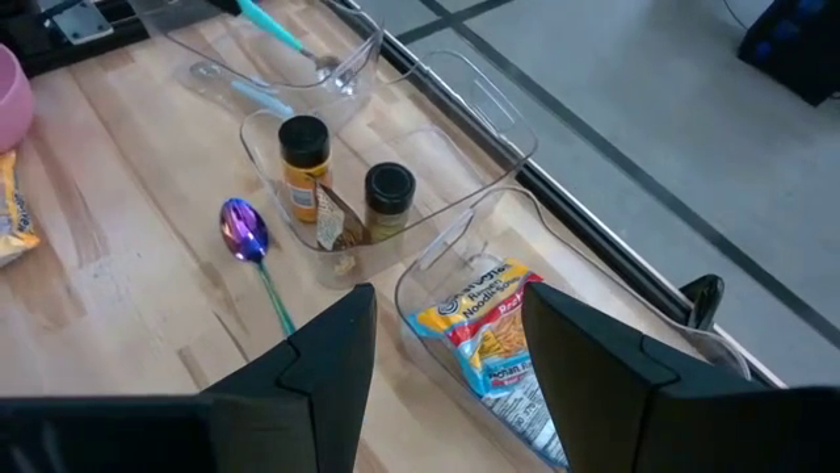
> Tracing a straight line with your finger from the purple-bowled spoon at pixel <246, 227> toward the noodle packet at pixel <492, 330>, do you move right or left?
Right.
> Which way does the purple-bowled spoon at pixel <246, 227> slide in the picture if it's pulled toward the noodle packet at pixel <492, 330>, right or left?
Right.
